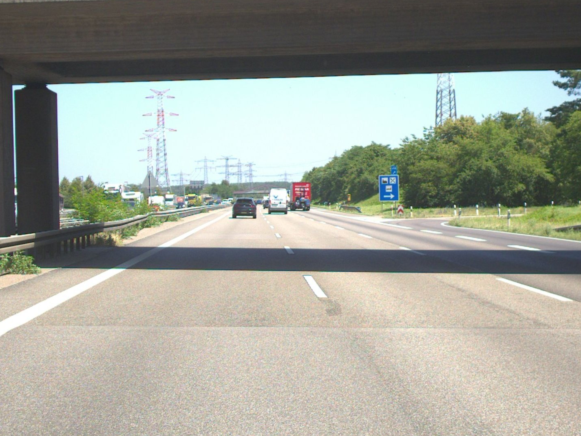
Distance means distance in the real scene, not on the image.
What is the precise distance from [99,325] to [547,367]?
19.8 ft

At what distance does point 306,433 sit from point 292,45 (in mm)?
21748

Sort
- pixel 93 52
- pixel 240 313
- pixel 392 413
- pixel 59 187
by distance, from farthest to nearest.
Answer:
pixel 59 187 > pixel 93 52 > pixel 240 313 > pixel 392 413

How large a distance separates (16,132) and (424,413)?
22721 millimetres

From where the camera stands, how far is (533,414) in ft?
33.2

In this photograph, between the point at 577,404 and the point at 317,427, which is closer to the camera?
the point at 317,427

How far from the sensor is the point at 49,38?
30.7 m

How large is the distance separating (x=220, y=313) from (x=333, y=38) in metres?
12.7

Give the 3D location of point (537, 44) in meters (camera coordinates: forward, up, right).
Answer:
(30.32, 3.75, 5.37)

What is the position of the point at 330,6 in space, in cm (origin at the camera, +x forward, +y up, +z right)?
(2959, 445, 85)

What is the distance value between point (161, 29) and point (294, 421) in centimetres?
2180

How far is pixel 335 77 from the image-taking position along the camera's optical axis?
129 ft

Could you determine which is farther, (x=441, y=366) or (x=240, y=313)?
(x=240, y=313)

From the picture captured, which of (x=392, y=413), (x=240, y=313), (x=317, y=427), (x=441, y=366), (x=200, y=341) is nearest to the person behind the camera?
(x=317, y=427)

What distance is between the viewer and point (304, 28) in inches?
1190

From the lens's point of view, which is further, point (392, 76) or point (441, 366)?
point (392, 76)

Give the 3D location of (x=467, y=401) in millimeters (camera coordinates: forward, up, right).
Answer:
(10918, -1421, 1386)

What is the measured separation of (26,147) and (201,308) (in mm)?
14243

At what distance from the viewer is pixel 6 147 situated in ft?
102

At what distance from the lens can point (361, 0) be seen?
95.0 feet

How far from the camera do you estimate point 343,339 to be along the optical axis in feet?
50.4

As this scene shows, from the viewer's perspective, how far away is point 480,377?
12233mm

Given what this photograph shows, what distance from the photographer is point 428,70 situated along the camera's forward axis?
37.8 m
